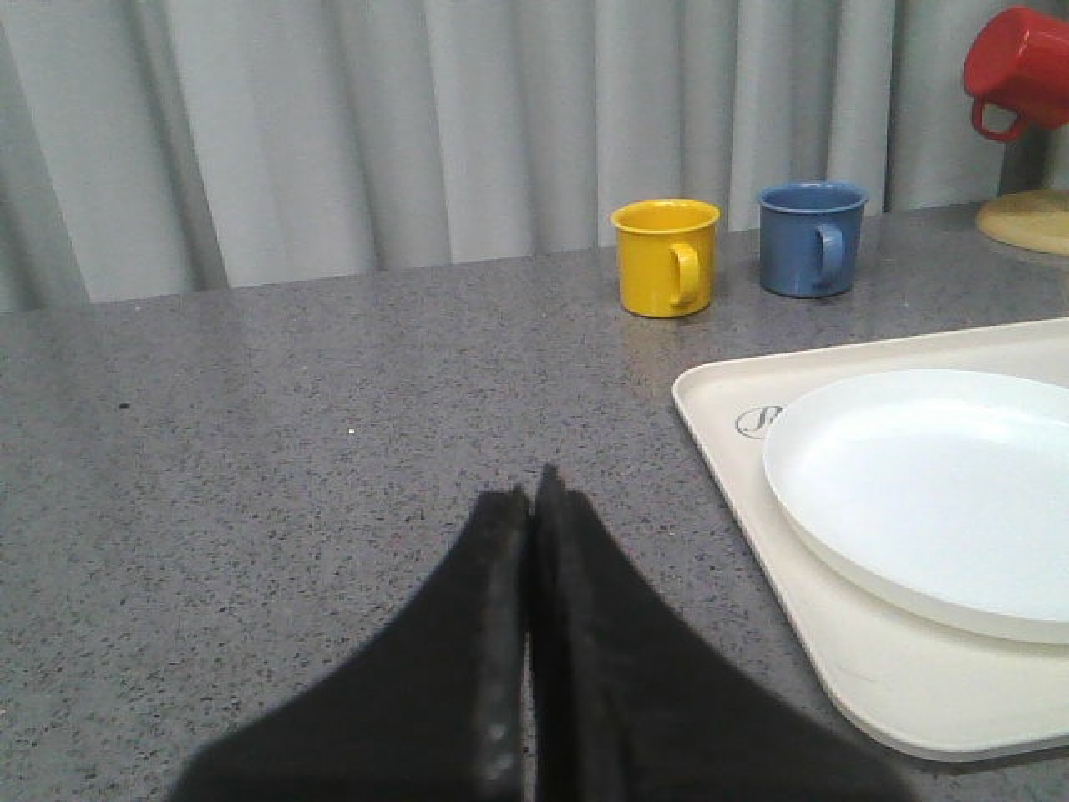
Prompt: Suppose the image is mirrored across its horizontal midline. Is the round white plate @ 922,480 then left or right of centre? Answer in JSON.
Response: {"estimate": "right"}

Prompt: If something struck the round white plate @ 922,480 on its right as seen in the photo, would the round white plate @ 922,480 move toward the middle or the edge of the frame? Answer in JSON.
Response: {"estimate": "the middle"}

